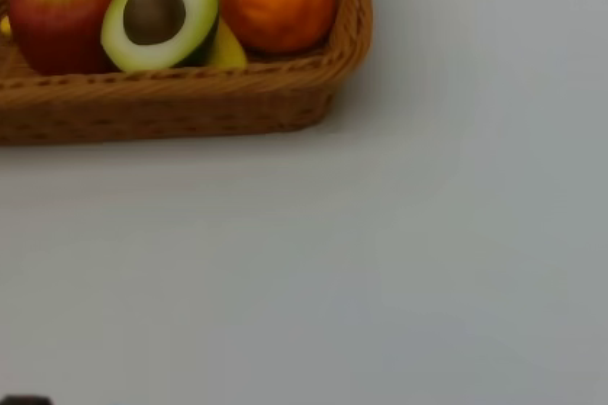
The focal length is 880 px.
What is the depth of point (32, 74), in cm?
60.2
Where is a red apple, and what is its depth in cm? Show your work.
Position in the image: (57, 5)
Endpoints: (9, 12), (105, 12)
Apparent span = 105 − 9 = 96 px
Actual span ≈ 5.6 cm
Distance = focal length × actual span ÷ apparent span = 880 × 5.6 ÷ 96 = 51.3 cm
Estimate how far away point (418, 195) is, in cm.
51.9
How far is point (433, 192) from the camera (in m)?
0.520
